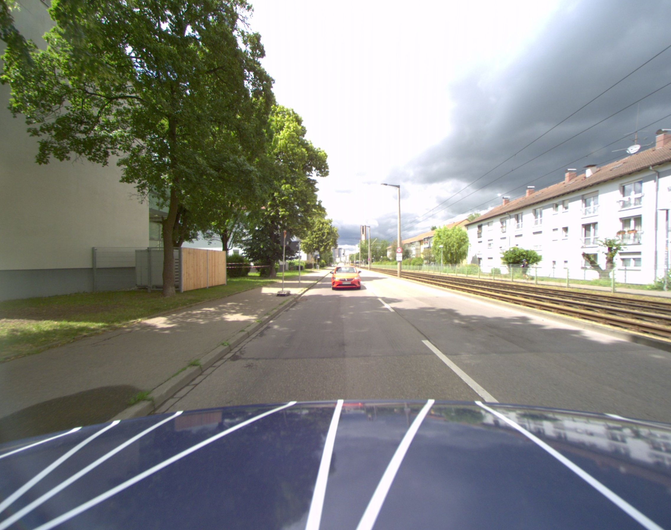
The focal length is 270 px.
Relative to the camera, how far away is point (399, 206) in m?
27.6

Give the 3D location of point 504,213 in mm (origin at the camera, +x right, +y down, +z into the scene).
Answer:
(23373, -7181, 36629)

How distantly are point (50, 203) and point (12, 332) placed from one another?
258 inches

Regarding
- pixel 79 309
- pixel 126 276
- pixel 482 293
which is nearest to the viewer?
pixel 79 309

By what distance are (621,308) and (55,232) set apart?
20.7 metres

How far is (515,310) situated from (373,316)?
4741 mm

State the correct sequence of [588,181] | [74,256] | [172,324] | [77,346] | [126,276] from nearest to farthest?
[77,346], [172,324], [74,256], [126,276], [588,181]

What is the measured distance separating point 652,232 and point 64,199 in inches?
1340

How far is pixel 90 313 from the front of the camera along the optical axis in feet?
26.0

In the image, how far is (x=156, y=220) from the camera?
16.8m

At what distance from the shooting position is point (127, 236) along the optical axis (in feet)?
43.9

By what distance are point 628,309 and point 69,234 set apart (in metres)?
20.8

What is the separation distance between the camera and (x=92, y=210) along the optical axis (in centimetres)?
1156

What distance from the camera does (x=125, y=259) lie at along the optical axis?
13.2 meters

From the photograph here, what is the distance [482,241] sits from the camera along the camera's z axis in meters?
43.9

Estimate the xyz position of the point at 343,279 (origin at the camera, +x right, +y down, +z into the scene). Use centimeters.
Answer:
(52, 87, 1616)

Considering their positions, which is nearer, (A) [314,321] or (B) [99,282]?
(A) [314,321]

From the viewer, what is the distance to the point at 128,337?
19.3 ft

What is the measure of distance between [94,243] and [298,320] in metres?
10.1

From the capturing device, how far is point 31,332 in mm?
5818

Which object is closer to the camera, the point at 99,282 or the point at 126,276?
the point at 99,282

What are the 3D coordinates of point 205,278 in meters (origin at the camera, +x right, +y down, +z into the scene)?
(-6.35, 0.65, 13.30)
